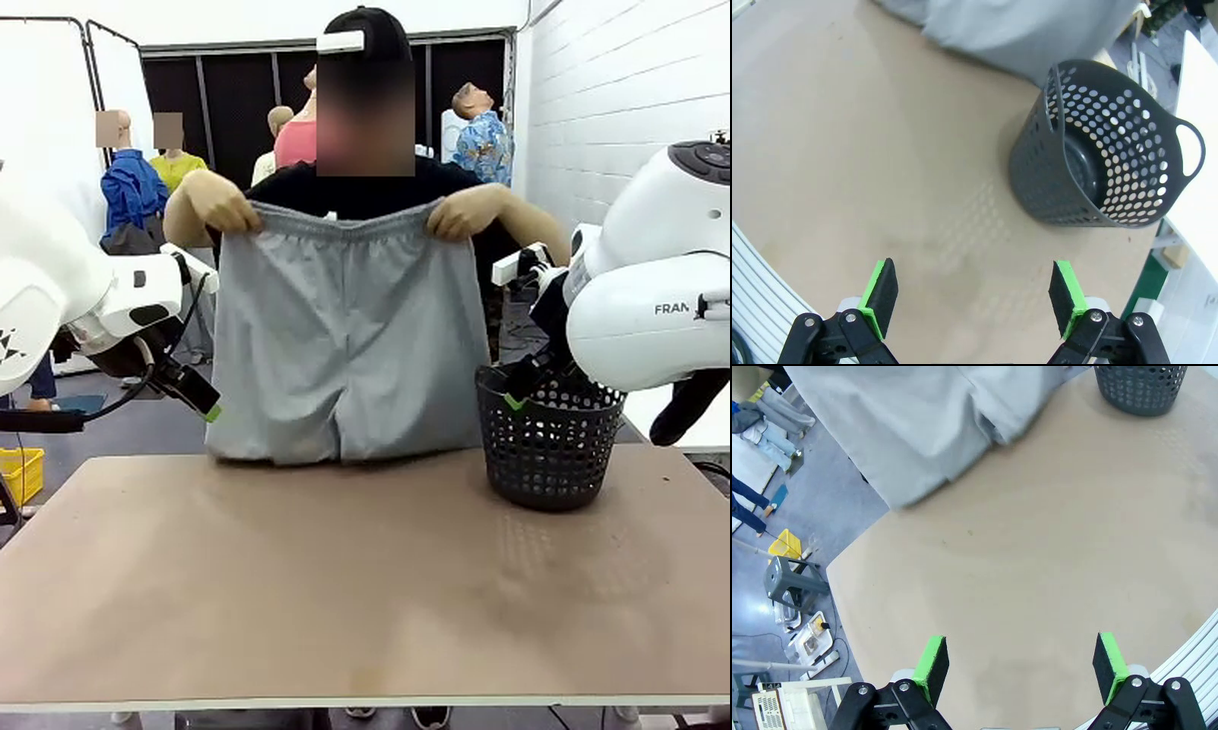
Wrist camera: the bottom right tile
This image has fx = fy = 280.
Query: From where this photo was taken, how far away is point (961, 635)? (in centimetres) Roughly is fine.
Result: 48 centimetres
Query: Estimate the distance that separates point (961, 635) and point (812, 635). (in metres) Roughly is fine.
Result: 1.76 metres
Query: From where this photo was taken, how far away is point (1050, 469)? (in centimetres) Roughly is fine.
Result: 52 centimetres
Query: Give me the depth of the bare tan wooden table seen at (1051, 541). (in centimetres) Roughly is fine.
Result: 47 centimetres
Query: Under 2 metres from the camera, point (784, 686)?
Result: Yes
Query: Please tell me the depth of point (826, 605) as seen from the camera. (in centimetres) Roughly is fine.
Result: 180 centimetres
